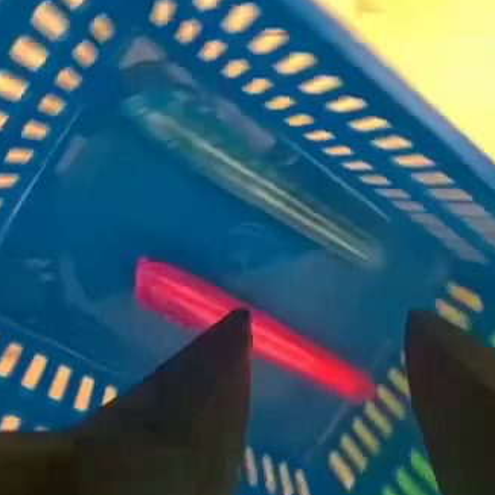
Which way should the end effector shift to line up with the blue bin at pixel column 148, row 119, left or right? Left, I think.
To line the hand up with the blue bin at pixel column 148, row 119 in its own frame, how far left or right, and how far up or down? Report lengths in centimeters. Shift 4.8 centimeters left and 4.1 centimeters up.
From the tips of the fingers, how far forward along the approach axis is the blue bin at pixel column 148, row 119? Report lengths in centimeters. About 4.4 centimeters, forward only.
